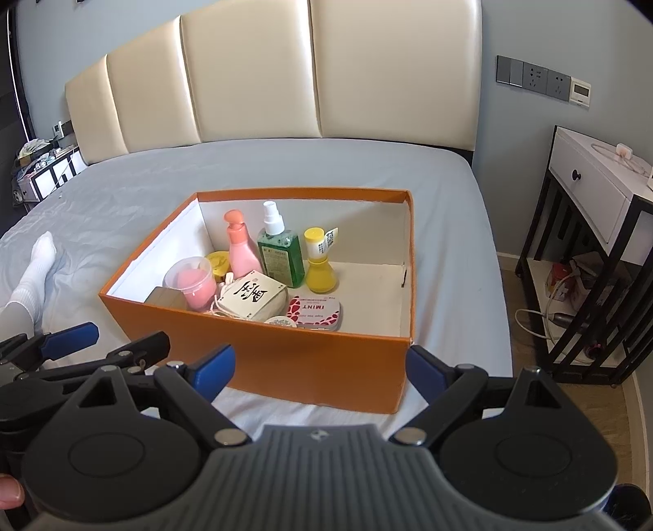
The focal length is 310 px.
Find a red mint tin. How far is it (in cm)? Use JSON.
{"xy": [314, 313], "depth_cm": 35.0}
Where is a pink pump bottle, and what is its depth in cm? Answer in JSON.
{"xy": [241, 249], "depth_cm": 39.3}
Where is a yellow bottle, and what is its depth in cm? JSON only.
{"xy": [320, 266], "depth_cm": 37.3}
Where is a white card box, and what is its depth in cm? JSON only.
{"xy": [253, 296], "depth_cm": 36.5}
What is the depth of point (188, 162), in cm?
87.6
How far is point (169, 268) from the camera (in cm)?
37.2
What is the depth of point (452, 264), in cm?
41.5
